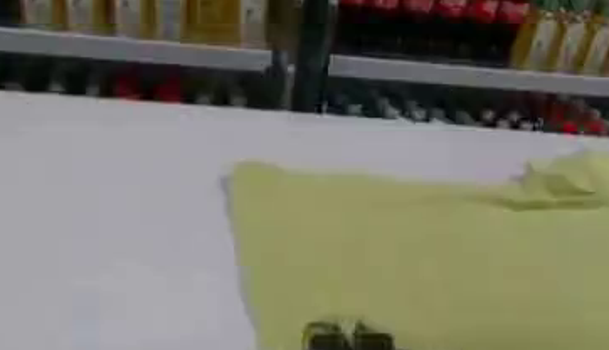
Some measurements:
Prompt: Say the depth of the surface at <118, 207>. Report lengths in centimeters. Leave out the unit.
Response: 37.6

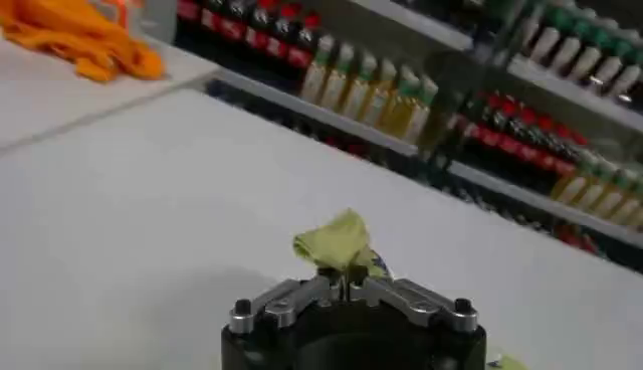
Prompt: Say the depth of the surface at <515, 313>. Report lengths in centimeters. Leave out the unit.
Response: 39.2

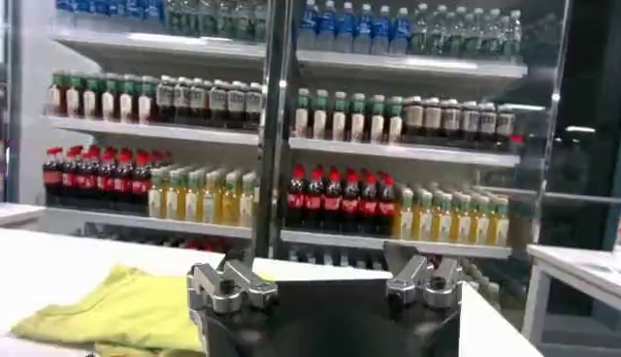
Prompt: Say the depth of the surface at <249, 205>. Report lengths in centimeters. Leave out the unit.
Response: 125.2

